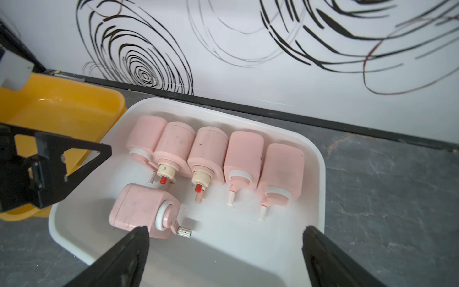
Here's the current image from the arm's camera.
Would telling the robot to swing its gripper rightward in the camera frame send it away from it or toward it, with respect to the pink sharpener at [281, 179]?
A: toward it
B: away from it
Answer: A
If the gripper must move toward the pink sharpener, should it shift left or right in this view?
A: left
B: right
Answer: B
